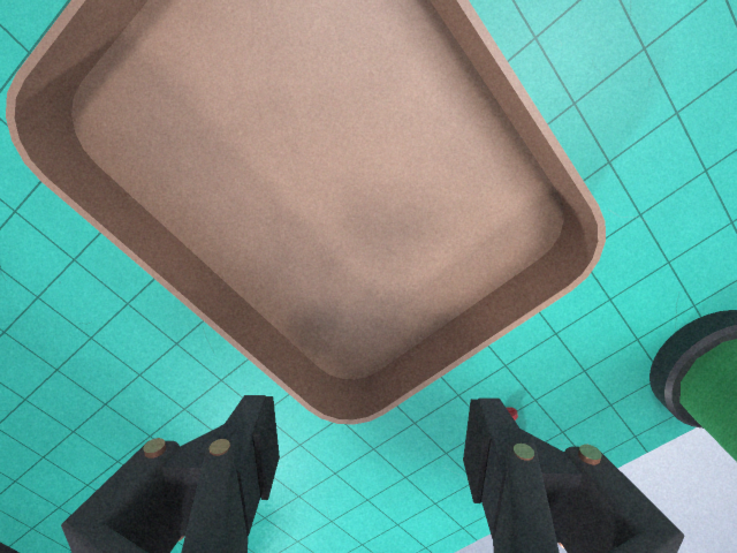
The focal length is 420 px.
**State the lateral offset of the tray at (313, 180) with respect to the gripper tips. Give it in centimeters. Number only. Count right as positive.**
-3.5

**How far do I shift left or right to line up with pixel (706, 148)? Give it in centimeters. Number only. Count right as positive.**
19.3

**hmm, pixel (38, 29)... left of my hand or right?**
left

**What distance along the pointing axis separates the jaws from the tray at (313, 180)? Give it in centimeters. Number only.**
15.4

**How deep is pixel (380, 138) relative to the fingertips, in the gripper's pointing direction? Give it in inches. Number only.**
6.1

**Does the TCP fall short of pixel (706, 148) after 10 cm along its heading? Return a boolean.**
True

